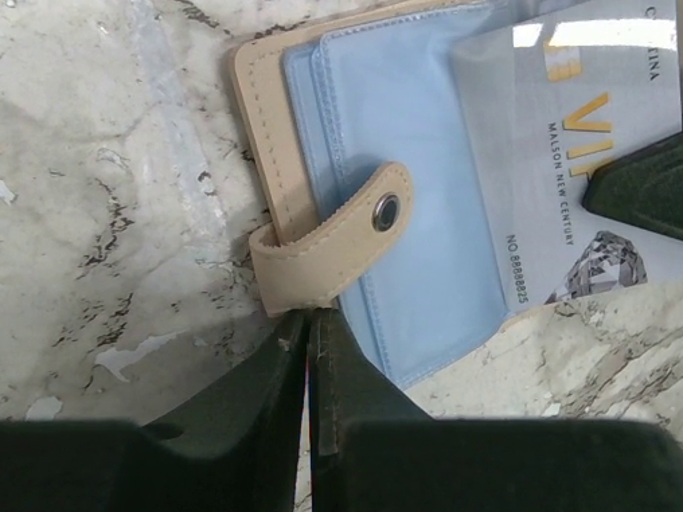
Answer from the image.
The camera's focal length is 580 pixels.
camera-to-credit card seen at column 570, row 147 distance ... 159 mm
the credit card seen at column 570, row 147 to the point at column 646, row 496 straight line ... 143 mm
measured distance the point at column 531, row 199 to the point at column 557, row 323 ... 60 mm
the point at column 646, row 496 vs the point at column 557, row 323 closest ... The point at column 646, row 496
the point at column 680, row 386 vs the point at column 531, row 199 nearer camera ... The point at column 531, row 199
